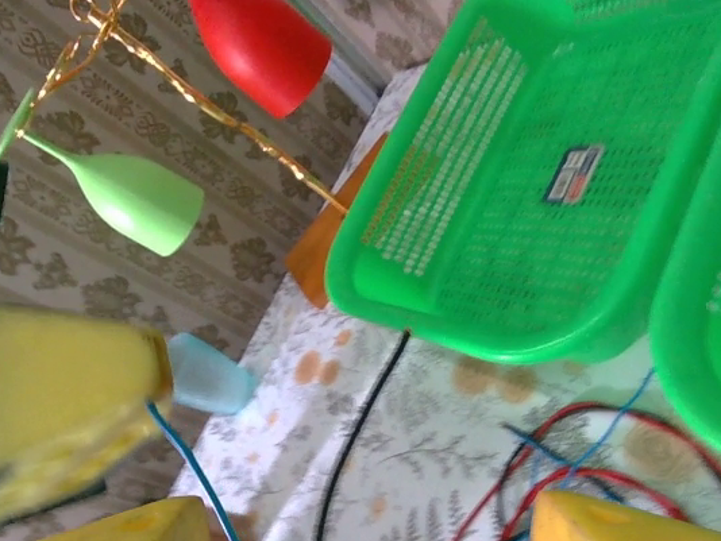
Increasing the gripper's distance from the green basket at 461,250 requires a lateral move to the left.
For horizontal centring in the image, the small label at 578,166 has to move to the left.
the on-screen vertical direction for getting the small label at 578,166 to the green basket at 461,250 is down
